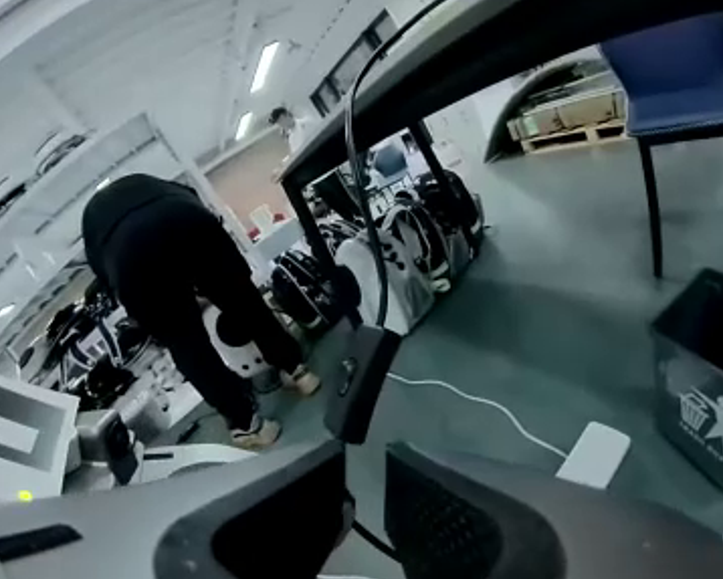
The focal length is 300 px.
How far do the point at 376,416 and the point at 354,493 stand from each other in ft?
0.826

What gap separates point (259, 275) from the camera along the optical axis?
5.944 ft

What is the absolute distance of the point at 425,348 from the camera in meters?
1.050

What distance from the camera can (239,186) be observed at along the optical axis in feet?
18.047

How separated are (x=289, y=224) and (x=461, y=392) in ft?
7.142

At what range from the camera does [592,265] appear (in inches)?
34.57

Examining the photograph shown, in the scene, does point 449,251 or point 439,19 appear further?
point 449,251

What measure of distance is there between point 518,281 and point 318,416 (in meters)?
0.899

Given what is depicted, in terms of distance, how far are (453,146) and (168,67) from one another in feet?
10.783

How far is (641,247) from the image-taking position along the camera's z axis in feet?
2.616

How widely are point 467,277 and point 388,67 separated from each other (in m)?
1.117

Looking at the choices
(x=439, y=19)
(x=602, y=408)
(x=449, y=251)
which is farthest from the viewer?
(x=449, y=251)

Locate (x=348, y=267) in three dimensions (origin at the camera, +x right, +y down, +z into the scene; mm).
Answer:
(-48, -82, 1115)

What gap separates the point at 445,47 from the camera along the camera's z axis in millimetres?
196

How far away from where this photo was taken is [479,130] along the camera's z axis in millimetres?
2973

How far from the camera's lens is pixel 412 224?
115.6cm

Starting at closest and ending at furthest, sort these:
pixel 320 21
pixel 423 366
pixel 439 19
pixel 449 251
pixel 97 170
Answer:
pixel 439 19, pixel 423 366, pixel 449 251, pixel 97 170, pixel 320 21

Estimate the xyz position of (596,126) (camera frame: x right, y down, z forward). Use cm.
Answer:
(149.5, -105.5, 154.1)

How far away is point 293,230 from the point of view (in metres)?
2.623

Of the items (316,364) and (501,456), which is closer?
(501,456)

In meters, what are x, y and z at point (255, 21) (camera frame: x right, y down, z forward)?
(-1.116, -2.857, 2.558)

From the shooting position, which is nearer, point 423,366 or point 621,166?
point 423,366

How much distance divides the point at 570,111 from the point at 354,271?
187.2 cm
